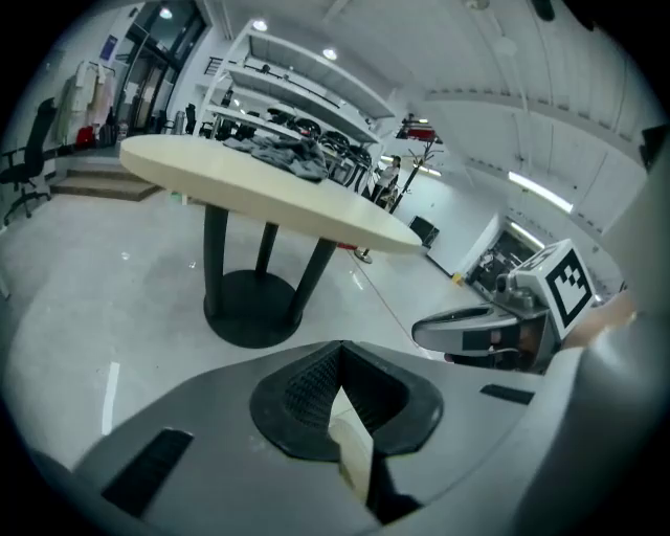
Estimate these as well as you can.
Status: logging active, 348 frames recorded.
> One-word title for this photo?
Workshop
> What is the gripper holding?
Nothing clearly visible
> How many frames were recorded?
348 frames
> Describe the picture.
A fisheye view past a gripper shows a round pale table with dark cloth on it, in a bright room with white shelves and a second gripper device bearing a black-and-white marker.
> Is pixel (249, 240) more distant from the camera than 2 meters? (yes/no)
No.
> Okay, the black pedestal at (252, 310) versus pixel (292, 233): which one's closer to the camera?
The black pedestal at (252, 310).
